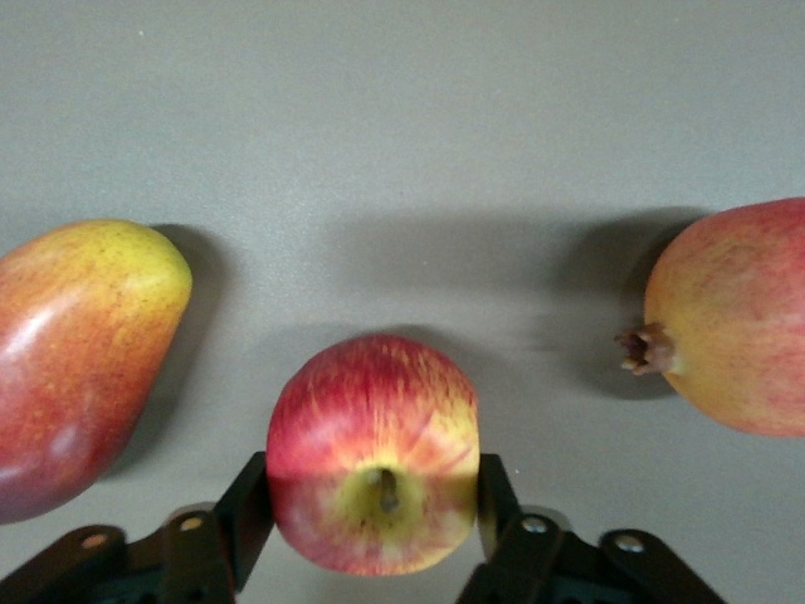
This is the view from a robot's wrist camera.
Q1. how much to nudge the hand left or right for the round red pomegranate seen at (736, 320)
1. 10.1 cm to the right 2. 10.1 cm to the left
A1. 1. 10.1 cm to the right

